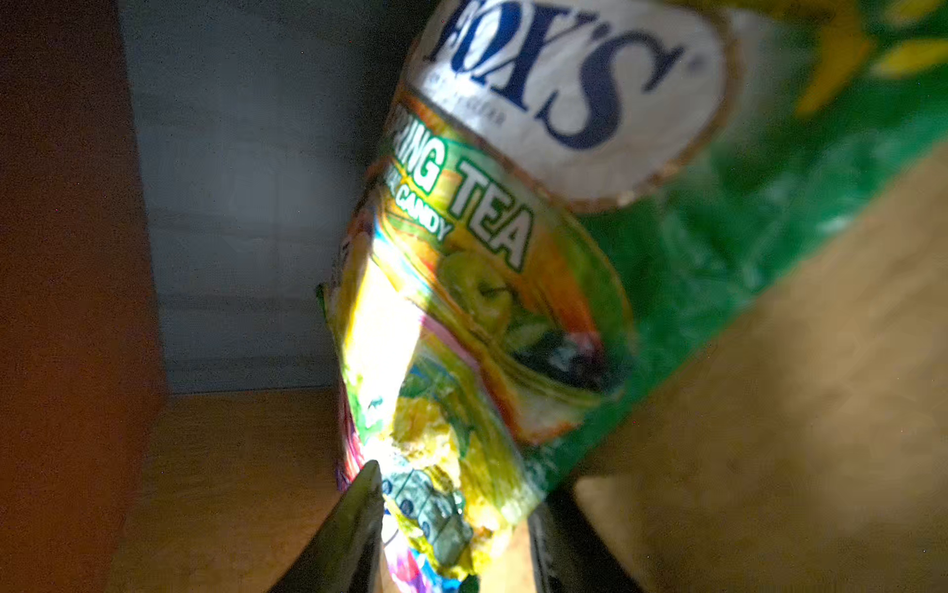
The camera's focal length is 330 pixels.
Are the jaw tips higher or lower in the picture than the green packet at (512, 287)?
lower
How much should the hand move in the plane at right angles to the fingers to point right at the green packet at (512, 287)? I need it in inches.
right by 0.5, up by 2.2
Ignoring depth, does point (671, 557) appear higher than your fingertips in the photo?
no
